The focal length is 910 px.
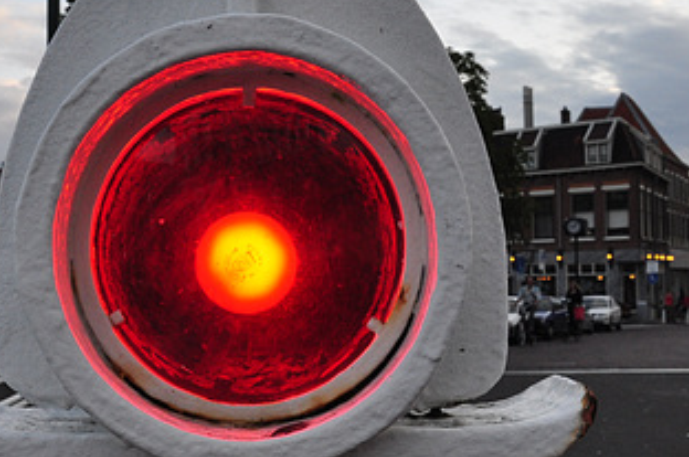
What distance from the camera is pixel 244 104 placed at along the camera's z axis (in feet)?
3.59

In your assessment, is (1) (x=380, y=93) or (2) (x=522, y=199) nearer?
(1) (x=380, y=93)

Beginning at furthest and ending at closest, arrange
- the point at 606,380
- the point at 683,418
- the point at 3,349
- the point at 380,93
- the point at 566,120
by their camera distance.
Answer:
the point at 566,120 > the point at 606,380 > the point at 683,418 > the point at 3,349 > the point at 380,93

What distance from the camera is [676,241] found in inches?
2449

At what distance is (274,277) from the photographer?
44.5 inches

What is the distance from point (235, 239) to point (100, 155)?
0.20 m

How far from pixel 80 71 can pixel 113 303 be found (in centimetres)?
40

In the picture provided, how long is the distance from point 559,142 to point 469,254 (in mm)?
55721

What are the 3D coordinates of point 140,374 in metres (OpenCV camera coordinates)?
(-0.24, 0.17, 1.06)

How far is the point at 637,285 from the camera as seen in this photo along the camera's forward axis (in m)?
53.0

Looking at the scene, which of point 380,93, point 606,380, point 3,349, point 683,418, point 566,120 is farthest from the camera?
point 566,120

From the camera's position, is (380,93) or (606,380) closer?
(380,93)

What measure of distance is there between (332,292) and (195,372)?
0.64ft

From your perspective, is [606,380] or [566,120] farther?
[566,120]

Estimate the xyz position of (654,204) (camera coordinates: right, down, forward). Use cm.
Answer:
(1773, -139, 5607)

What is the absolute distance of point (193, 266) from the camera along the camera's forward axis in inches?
44.1

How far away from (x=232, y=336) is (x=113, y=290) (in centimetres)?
16

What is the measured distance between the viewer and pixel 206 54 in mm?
1003

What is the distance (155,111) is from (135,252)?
18cm

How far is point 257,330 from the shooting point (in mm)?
1117

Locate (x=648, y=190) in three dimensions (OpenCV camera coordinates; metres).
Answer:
(16.80, -2.09, 54.24)

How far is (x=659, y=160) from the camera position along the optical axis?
58.4 m

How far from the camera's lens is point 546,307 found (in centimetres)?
2963
